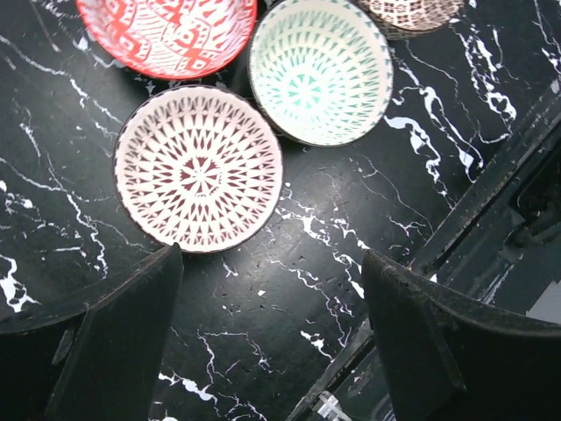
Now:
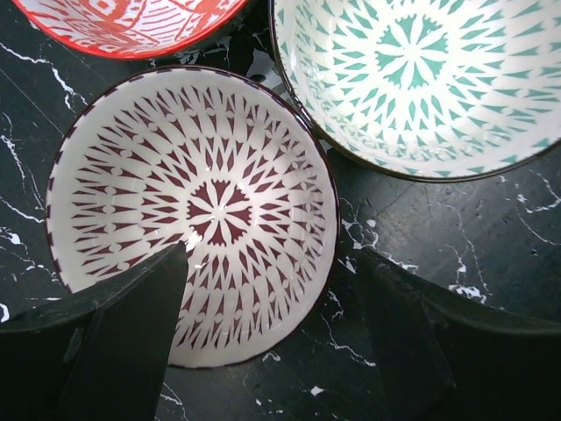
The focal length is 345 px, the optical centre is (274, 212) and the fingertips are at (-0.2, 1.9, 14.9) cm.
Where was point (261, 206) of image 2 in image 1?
[228, 172]
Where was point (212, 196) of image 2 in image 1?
[196, 166]
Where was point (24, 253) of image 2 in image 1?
[36, 214]
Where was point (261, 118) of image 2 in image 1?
[237, 117]
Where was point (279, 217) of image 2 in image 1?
[240, 176]
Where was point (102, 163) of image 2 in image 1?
[135, 150]
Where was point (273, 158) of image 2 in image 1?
[237, 141]
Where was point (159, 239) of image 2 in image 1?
[162, 192]
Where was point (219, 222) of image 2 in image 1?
[201, 182]
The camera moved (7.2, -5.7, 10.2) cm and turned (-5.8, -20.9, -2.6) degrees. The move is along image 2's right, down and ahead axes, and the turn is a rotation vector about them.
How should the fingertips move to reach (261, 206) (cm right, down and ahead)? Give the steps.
Match in image 1: (228, 172)
Lens distortion: small
With the camera's turn undone = (228, 172) rotated by (5.8, 20.9, 2.6) degrees = (359, 135)
Shift in x = 359 - 261 = 98 px
Pixels from centre = 359 - 274 = 85 px
Depth = (focal length * move right - pixels from centre * move ahead) / shift = (345 * 7.2 - 85 * 10.2) / 98 = (2484 - 867) / 98 = 1617 / 98 = 16.5 cm
Right of the camera = (x - centre x) * depth / focal length = (261 - 274) * 16.5 / 345 = -0.6 cm
Down from the camera = (y - centre y) * depth / focal length = (206 - 212) * 16.5 / 345 = -0.3 cm
From the fingertips = (right, down, depth) - fingertips = (-0.6, -0.3, 16.5) - (-0.2, 1.9, 14.9) = (-0.4, -2.2, 1.6) cm
Between the fingers? no
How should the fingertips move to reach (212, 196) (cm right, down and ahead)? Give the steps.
Match in image 1: (196, 166)
Lens distortion: small
With the camera's turn undone = (196, 166) rotated by (5.8, 20.9, 2.6) degrees = (326, 130)
Shift in x = 326 - 212 = 114 px
Pixels from centre = 326 - 274 = 52 px
Depth = (focal length * move right - pixels from centre * move ahead) / shift = (345 * 7.2 - 52 * 10.2) / 114 = (2484 - 530.4) / 114 = 1953.6 / 114 = 17.1 cm
Right of the camera = (x - centre x) * depth / focal length = (212 - 274) * 17.1 / 345 = -3.1 cm
Down from the camera = (y - centre y) * depth / focal length = (196 - 212) * 17.1 / 345 = -0.8 cm
From the fingertips = (right, down, depth) - fingertips = (-3.1, -0.8, 17.1) - (-0.2, 1.9, 14.9) = (-2.9, -2.7, 2.2) cm
Between the fingers? no
